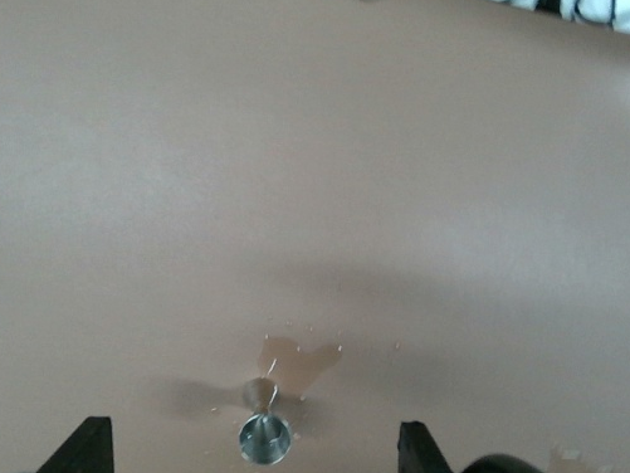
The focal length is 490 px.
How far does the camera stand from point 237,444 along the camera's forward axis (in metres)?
0.542

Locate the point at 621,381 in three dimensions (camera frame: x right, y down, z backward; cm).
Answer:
(37.3, 17.7, -60.3)

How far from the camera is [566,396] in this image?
593 millimetres

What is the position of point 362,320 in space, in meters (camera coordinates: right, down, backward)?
(0.054, 0.096, -0.557)

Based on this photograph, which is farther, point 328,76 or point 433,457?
point 328,76

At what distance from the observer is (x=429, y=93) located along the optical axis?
562mm

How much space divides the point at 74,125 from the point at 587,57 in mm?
580

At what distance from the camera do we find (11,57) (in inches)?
19.68

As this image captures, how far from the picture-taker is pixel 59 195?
51.0 centimetres

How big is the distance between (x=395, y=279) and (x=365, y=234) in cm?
6.3

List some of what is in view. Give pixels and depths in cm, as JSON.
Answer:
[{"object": "small shiny metal stemmed cup", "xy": [267, 439], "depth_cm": 44.5}]

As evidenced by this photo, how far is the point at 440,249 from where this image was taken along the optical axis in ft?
1.862

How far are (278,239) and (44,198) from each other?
25.6 centimetres

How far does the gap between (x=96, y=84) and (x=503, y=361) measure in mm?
556

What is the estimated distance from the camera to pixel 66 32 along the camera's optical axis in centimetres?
50.7

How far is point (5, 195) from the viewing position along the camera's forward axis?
0.503 m

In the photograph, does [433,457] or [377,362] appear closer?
[433,457]

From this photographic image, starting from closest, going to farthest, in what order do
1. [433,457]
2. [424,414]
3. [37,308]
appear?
[433,457]
[37,308]
[424,414]
